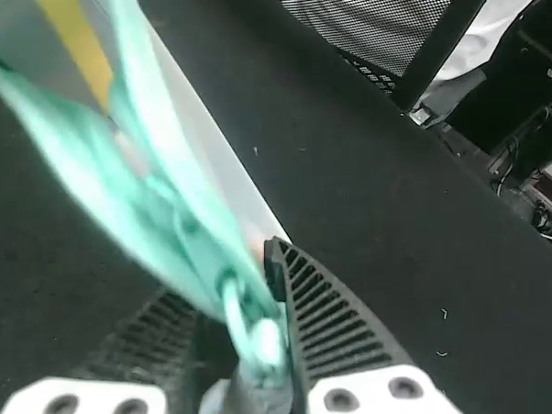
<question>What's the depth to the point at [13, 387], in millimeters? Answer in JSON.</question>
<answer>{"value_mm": 244}</answer>
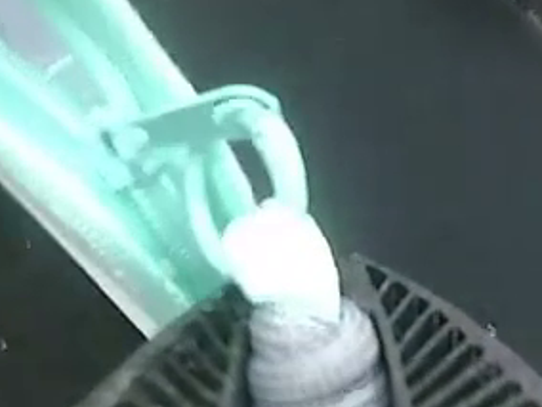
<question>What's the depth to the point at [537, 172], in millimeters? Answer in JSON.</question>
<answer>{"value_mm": 434}</answer>
